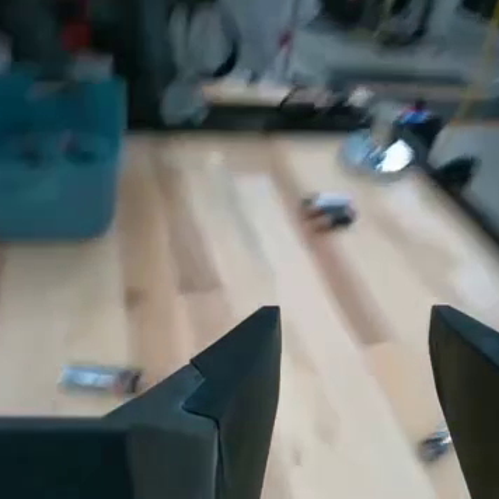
Measured from the fingertips in the gripper frame, the small battery located at [86, 377] lies 0.159 m to the left, 0.128 m down and 0.152 m forward.
